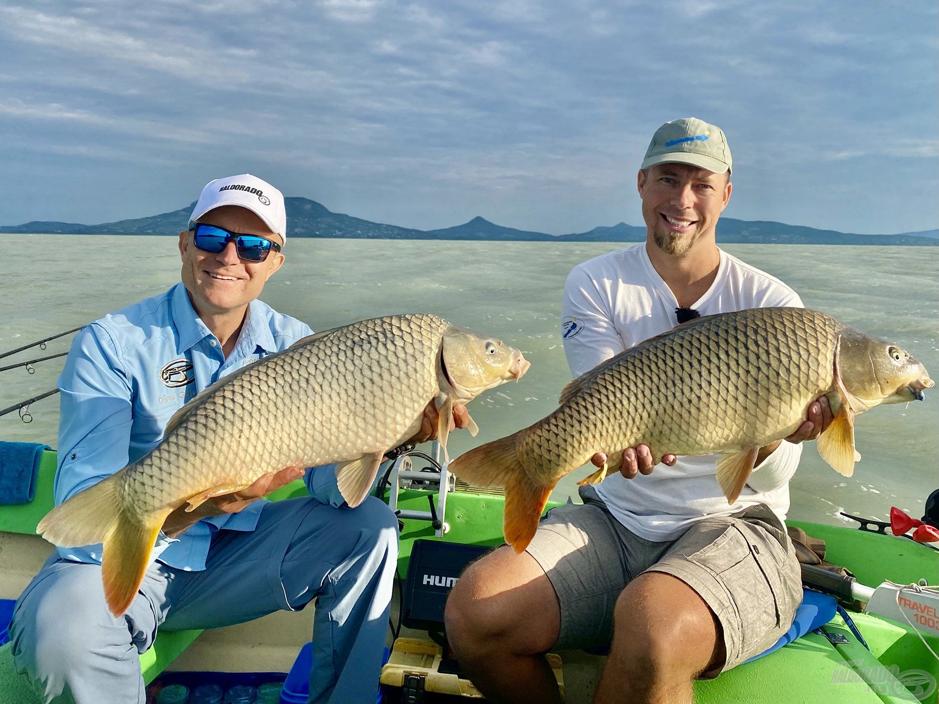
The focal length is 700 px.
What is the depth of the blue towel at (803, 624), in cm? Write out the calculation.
Endpoints: (806, 587), (746, 663)
Actual size ~ 31.8 cm
Size in the image = sqrt((806 - 746)**2 + (663 - 587)**2) = 97 px
Depth = focal length * actual size / size in the image = 700 * 31.8 / 97 = 229.5 cm
